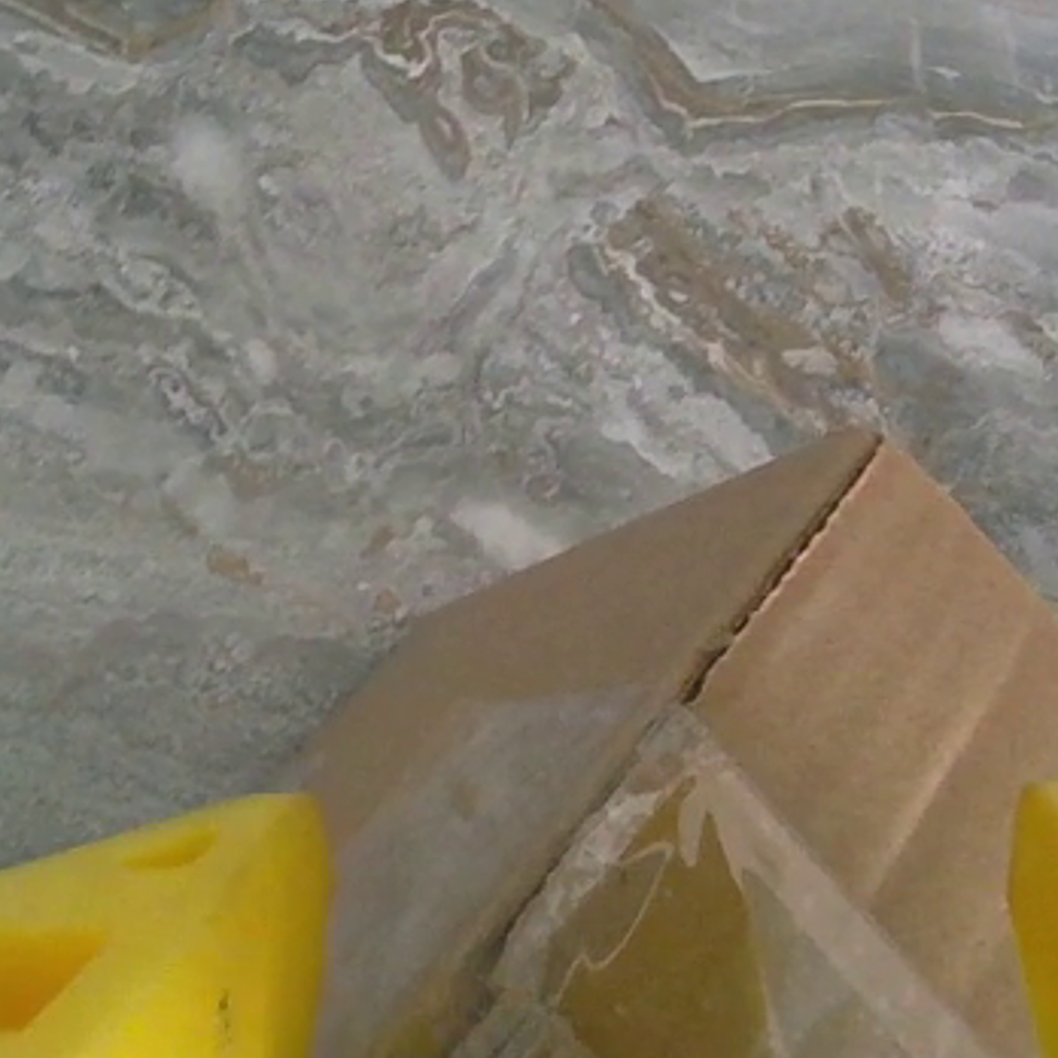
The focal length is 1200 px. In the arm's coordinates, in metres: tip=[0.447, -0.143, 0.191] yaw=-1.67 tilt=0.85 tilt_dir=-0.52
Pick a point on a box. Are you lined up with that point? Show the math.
Box: at (670, 801)
Spot straight below the gripper: (605, 848)
Error right in the picture ≈ 0.007 m
Error up in the picture ≈ 0.004 m
Picture right, in the arm's axes = (cos(yaw), sin(yaw)) = (cos(-1.67), sin(-1.67)) = (-0.099, -0.995)
Picture up, in the arm's axes = (-sin(yaw), cos(yaw)) = (0.995, -0.099)
Move = error right * picture right + error up * picture up = 0.007 * (-0.099, -0.995) + 0.004 * (0.995, -0.099) = (0.003, -0.007) m
Target = tip + move = (0.447, -0.143) + (0.003, -0.007) = (0.450, -0.150) m
Length of the move = sqrt(0.003^2 + (-0.007)^2) = 0.008 m
Lined up (within 0.02 m)? 0.008 < 0.02, so yes
